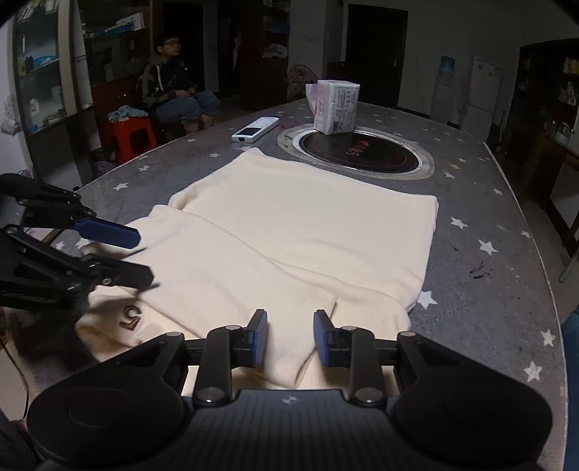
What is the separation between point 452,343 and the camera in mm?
174

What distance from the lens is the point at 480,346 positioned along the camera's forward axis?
0.554 feet

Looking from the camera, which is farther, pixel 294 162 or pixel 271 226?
pixel 294 162

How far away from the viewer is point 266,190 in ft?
1.051

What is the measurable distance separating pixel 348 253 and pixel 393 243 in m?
0.051

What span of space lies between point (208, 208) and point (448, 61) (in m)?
4.910

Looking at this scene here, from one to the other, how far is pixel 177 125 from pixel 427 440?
7.284 feet

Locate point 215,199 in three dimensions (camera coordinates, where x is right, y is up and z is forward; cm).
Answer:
(-8.7, 6.0, 30.2)

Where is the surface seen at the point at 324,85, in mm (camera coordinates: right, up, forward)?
(74, 345, 484)

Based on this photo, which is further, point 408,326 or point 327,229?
point 327,229

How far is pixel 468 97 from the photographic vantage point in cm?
298.4

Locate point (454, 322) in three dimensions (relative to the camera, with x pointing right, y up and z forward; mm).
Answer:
(138, -60, 188)

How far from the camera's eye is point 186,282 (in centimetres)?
18.7

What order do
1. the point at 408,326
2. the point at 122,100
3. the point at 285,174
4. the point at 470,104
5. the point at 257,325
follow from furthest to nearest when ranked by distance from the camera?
the point at 470,104 > the point at 122,100 > the point at 285,174 > the point at 408,326 > the point at 257,325

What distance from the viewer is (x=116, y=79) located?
1488mm

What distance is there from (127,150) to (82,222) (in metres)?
1.931

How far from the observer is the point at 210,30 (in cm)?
326.2

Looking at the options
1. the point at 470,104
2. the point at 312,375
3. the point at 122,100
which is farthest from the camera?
the point at 470,104

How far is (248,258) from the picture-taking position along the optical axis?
0.671 feet

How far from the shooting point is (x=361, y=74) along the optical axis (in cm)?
384.8

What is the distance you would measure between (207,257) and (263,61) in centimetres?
405.1

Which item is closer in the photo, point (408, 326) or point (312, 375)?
point (312, 375)

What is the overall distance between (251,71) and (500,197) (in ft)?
12.799
